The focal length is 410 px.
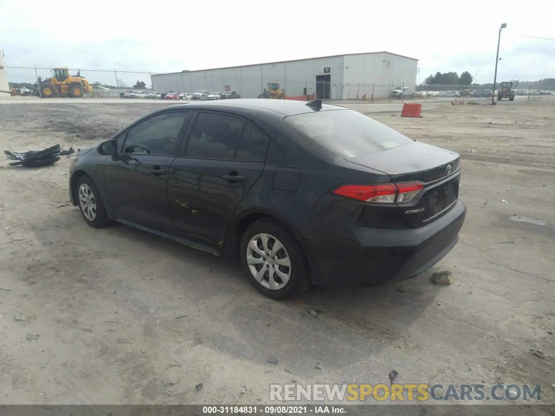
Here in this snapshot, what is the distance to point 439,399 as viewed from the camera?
2.52 meters

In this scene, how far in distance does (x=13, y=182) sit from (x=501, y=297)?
8277mm

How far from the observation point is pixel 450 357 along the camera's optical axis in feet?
9.42

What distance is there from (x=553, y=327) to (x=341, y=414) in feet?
6.42

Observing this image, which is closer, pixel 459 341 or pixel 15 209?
pixel 459 341

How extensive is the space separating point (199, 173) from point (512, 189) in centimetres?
575

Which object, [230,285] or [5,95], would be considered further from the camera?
[5,95]

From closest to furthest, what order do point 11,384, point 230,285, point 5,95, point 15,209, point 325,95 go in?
point 11,384
point 230,285
point 15,209
point 5,95
point 325,95

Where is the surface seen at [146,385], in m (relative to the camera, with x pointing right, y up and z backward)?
(-0.85, -1.15, -2.63)

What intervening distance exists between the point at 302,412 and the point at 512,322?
192 cm

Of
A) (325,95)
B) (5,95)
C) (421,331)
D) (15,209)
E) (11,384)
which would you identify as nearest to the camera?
(11,384)

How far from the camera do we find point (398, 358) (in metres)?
2.87

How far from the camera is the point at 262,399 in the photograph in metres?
2.53

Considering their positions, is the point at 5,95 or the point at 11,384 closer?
the point at 11,384

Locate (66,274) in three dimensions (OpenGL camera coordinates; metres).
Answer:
(-2.13, -0.68, -4.12)

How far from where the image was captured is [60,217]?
230 inches

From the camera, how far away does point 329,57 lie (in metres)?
59.4

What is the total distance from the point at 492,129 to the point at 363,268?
16.5 metres

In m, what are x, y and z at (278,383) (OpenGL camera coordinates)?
(0.00, -1.14, -2.65)

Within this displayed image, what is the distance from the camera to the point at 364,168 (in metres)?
3.05

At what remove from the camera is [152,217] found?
444cm

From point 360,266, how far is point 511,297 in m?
1.58

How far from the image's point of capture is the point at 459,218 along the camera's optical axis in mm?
3658
